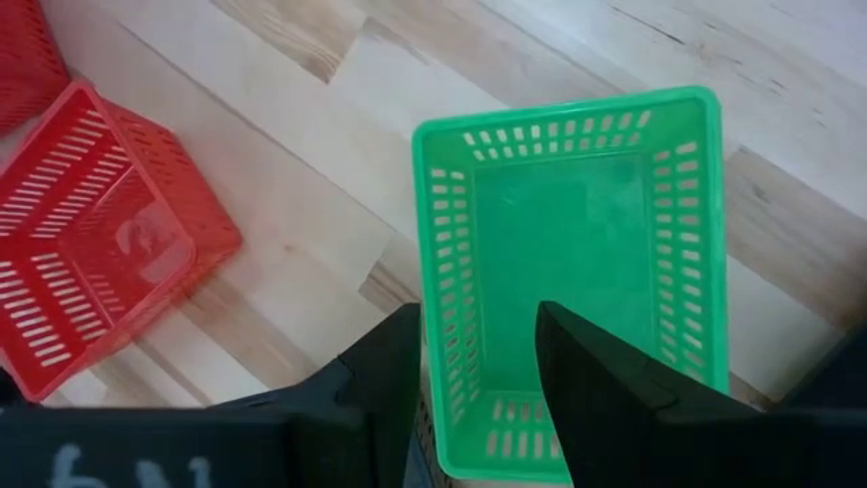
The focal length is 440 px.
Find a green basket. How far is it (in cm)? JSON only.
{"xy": [571, 190], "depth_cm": 22.0}
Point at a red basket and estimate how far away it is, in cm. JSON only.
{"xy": [118, 231], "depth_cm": 29.4}
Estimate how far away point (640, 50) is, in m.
0.206
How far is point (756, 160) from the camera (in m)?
0.198
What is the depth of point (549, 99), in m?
0.219
